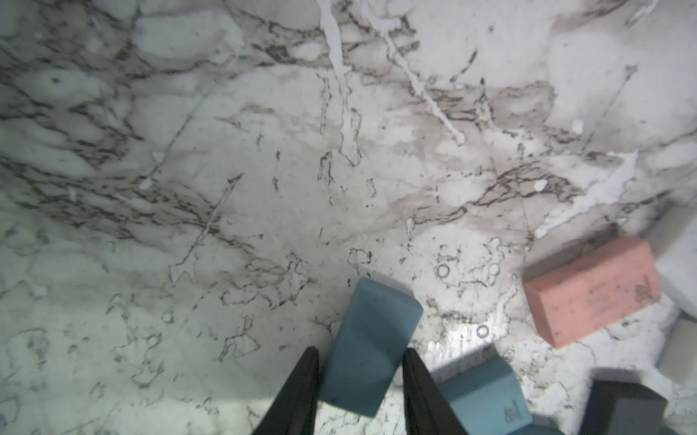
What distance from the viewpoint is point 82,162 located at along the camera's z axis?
7.6 centimetres

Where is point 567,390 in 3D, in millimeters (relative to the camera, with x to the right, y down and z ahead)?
(89, 67, 102)

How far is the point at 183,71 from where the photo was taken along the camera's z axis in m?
0.07

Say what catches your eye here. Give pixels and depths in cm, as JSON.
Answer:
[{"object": "blue eraser", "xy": [371, 350], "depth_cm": 8.3}, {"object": "pink eraser", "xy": [592, 290], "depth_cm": 8.6}]

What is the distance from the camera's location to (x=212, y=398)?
9.2 cm

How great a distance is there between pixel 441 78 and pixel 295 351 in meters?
0.10

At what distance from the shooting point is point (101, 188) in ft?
0.25

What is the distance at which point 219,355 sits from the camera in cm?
8.9

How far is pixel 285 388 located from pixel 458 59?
11.0cm

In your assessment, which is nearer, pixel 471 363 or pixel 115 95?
pixel 115 95

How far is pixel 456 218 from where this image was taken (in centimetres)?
8.7

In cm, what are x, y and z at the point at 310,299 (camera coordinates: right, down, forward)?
(-1.6, 2.7, 8.8)

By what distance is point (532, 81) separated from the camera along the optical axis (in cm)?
8.1

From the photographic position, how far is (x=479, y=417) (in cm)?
9.2

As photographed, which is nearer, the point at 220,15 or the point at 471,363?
the point at 220,15

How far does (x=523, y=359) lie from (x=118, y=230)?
15.4 centimetres
